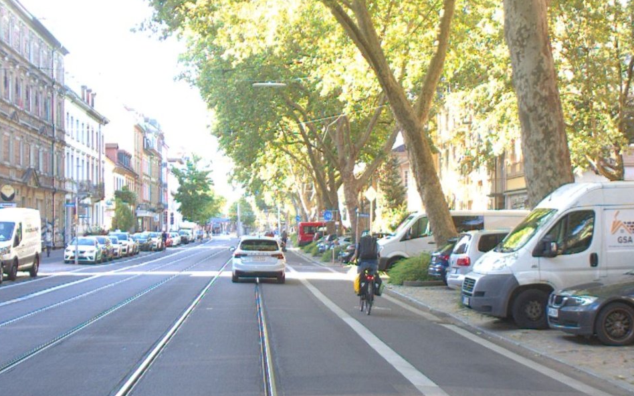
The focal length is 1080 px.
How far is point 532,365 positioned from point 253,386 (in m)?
4.36

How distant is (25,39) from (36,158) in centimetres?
804

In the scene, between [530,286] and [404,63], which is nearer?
[530,286]

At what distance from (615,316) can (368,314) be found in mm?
6530

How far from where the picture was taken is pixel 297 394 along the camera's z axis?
1041 cm

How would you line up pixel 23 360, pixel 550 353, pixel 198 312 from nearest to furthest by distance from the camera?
pixel 23 360 < pixel 550 353 < pixel 198 312

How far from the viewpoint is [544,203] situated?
19.6m

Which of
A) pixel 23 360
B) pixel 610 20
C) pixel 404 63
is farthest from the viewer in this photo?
pixel 610 20

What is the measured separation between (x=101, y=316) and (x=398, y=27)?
2189 centimetres

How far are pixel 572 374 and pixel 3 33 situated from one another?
57564 mm

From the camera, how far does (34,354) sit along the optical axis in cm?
1392

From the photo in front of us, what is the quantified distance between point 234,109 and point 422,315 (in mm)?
43220

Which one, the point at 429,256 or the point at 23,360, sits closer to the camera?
the point at 23,360

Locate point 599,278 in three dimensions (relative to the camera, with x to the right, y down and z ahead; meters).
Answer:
(4.34, 1.19, 16.74)

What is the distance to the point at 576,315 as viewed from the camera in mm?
16033

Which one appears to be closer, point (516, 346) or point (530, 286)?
point (516, 346)

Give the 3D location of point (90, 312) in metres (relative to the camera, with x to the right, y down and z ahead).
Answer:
(-4.49, 2.17, 21.25)

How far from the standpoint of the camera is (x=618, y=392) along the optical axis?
11326 mm

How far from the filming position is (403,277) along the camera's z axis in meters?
33.2

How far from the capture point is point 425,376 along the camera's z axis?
38.8 feet

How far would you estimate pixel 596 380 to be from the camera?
12.3m

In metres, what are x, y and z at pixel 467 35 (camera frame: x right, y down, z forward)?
(6.24, -6.46, 45.38)

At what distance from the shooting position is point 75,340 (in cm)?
1552
